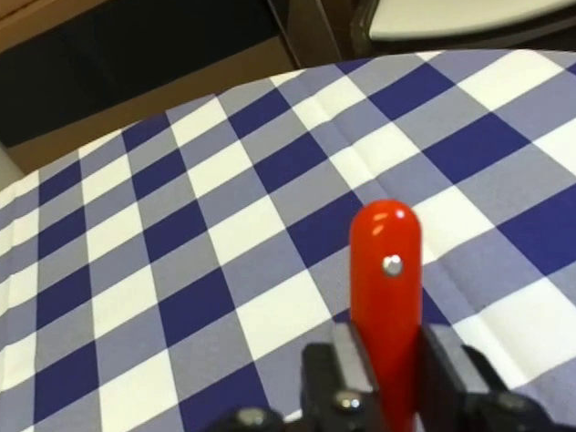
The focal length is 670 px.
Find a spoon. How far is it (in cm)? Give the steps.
Position in the image: (387, 277)
Endpoints: (354, 324), (420, 324)
Span in the image = 420 - 354 = 66 px
Physical span ~ 1.6 cm
Distance from the camera = focal length * physical span / span in the image = 670 * 1.6 / 66 = 16.2 cm
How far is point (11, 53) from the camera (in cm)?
105.9
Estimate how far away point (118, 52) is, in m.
1.034
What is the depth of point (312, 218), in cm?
37.9
